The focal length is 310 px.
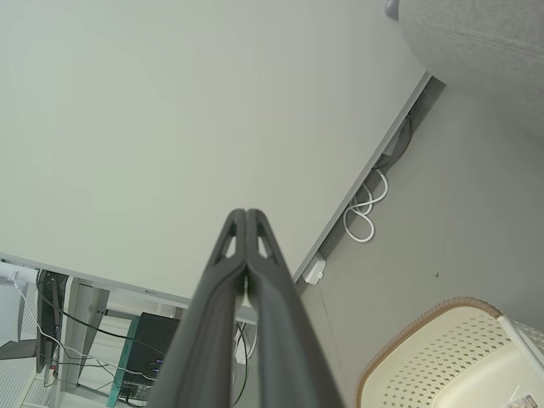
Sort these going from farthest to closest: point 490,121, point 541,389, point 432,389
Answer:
point 490,121 > point 432,389 > point 541,389

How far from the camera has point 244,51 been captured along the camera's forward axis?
2.029 feet

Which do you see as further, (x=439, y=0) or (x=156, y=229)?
(x=156, y=229)

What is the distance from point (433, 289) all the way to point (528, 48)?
1.647 feet

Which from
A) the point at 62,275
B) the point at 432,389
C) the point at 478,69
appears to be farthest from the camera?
the point at 62,275

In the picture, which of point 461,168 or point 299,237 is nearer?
point 461,168

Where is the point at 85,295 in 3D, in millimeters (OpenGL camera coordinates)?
(-652, -320, -1009)

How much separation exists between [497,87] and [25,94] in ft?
2.623

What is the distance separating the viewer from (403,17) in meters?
0.375

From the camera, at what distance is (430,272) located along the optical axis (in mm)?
624

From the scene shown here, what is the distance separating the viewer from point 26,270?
907mm

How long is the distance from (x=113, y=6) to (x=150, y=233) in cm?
54.0

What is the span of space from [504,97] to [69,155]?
795 millimetres

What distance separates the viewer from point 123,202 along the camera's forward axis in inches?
30.20

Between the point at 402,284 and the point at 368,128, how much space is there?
36.5cm

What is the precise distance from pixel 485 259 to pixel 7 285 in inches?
51.30

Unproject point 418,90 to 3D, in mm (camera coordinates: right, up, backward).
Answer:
(333, 259, -712)

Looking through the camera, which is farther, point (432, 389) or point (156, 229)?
point (156, 229)

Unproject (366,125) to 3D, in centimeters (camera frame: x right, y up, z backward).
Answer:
(22.5, 18.9, -74.2)

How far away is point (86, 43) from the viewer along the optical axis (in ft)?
1.855

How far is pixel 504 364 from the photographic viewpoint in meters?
0.441

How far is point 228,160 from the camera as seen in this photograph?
0.743m

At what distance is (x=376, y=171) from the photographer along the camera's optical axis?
872 millimetres
